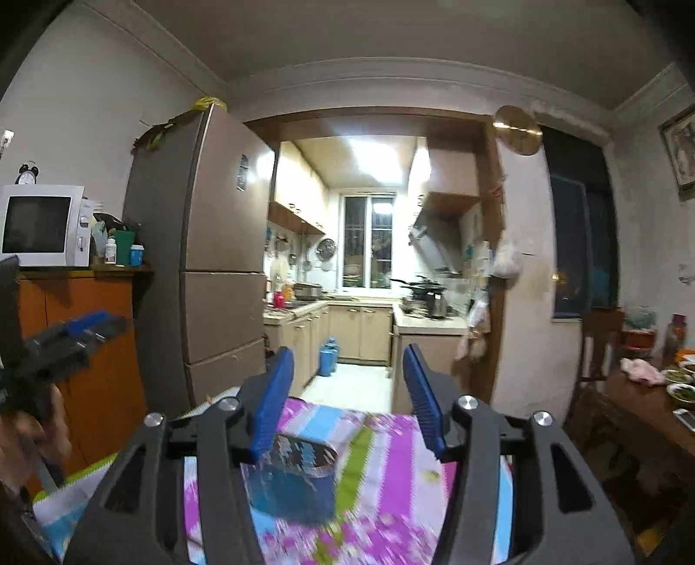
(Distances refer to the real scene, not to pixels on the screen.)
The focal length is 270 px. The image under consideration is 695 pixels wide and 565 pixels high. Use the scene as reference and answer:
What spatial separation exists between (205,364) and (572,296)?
2.081 m

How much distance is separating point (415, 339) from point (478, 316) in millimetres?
446

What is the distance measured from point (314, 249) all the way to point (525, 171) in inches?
112.71

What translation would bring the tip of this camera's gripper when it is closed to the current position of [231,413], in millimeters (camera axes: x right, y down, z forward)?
(-37, 2, -59)

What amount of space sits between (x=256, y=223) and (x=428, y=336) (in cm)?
122.9

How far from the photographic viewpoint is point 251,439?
6.5 centimetres

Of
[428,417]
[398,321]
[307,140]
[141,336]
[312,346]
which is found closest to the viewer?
[428,417]

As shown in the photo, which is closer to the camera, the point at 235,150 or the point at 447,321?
the point at 235,150

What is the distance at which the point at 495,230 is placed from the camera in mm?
1351

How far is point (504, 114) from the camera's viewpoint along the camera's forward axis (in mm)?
1207

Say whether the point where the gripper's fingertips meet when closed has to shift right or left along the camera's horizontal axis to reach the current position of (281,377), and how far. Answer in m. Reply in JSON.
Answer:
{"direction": "left", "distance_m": 0.028}

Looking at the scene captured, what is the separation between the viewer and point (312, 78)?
54.48 inches

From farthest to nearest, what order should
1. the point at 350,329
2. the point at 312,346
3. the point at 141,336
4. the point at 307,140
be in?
the point at 350,329, the point at 312,346, the point at 307,140, the point at 141,336

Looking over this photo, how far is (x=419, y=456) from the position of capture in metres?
0.479

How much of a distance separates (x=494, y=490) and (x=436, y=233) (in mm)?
2376

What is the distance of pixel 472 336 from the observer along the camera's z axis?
1.416 meters

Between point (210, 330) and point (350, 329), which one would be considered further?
point (350, 329)

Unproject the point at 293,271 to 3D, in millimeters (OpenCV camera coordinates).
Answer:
(-721, -213, 3414)

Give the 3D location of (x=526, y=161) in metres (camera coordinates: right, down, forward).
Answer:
(1.089, -0.776, 1.233)

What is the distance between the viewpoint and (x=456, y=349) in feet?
5.334

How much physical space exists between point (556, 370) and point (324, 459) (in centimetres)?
166.0

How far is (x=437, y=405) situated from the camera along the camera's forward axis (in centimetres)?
7.8

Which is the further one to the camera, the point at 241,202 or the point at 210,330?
the point at 241,202

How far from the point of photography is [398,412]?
172.1cm

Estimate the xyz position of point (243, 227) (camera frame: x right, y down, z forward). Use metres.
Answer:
(-0.494, -0.280, 1.161)

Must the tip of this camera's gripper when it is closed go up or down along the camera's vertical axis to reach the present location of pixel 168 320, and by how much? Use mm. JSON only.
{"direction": "down", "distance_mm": 89}

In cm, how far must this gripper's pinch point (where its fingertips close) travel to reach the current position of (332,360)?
289.5
